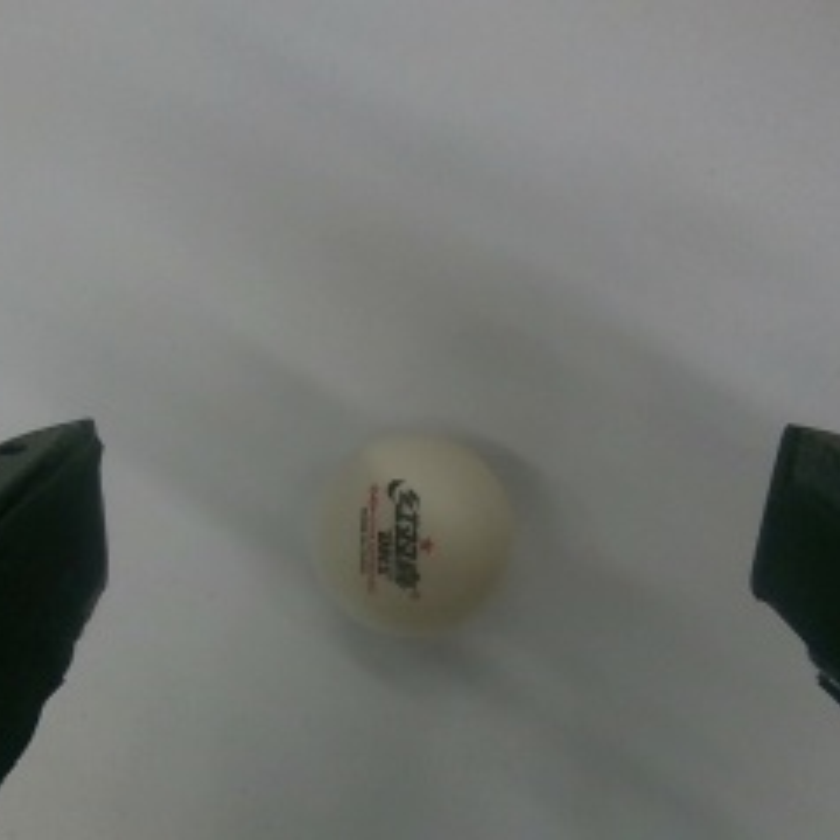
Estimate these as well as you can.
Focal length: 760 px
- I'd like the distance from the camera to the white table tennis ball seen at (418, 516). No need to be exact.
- 13 centimetres.
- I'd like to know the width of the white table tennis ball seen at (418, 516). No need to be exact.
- 3 centimetres.
